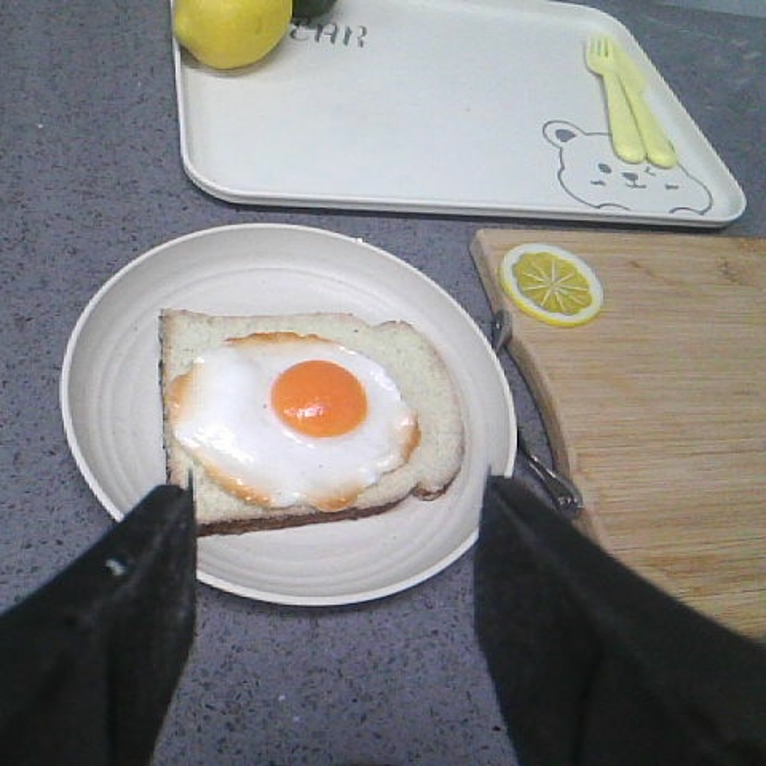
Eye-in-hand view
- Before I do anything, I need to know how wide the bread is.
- About 13.4 cm.
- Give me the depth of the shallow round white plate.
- I'd say 40.2 cm.
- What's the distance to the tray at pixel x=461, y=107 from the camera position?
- The camera is 55.4 cm from the tray at pixel x=461, y=107.
